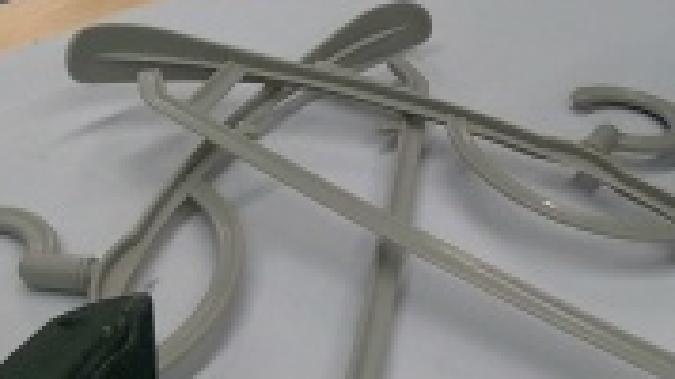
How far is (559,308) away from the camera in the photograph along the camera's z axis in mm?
282

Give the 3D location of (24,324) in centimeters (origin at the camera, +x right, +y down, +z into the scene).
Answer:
(-10.9, 4.7, 28.9)

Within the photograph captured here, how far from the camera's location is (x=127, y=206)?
34.1 centimetres

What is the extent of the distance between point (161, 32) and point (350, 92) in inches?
3.48

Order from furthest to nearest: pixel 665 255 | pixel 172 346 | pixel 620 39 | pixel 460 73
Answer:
pixel 620 39 > pixel 460 73 > pixel 665 255 > pixel 172 346

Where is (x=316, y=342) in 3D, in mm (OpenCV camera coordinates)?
(-7, 54, 283)

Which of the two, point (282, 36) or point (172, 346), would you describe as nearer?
point (172, 346)

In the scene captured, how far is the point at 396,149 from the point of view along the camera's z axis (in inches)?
14.41

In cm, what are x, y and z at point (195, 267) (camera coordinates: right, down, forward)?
(-5.3, 3.0, 31.3)

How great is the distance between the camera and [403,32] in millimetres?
441

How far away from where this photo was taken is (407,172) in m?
0.350

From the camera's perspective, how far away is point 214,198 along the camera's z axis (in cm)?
33.4

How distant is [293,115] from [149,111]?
67 mm

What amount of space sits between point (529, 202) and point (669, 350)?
84 mm

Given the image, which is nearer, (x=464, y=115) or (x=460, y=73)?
(x=464, y=115)

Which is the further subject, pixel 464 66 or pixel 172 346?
pixel 464 66

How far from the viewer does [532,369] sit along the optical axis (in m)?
0.274

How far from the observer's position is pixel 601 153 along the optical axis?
0.357 meters

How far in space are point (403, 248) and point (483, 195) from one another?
61 mm

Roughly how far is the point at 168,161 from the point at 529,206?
0.156 m

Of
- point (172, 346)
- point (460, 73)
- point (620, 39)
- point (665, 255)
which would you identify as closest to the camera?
point (172, 346)

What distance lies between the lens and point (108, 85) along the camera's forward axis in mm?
415

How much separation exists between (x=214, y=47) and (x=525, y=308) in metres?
0.187
